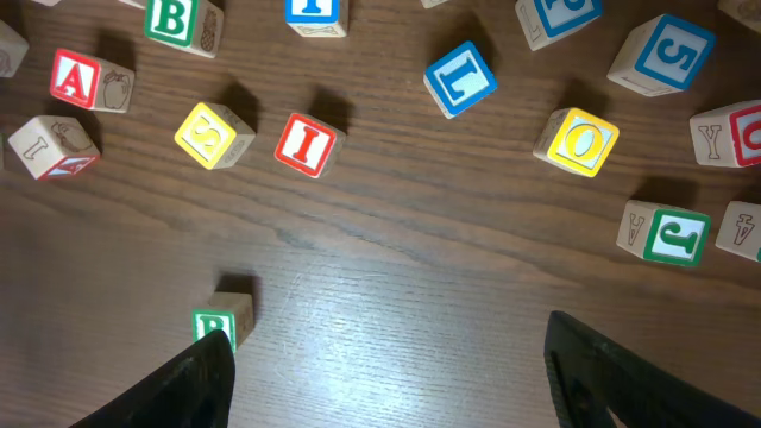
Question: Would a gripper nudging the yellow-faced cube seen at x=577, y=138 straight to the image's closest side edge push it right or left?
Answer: Right

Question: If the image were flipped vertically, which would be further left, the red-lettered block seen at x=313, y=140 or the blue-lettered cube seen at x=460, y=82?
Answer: The red-lettered block

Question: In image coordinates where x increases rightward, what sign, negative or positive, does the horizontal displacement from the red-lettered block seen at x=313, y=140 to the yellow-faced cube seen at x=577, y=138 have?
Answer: Positive

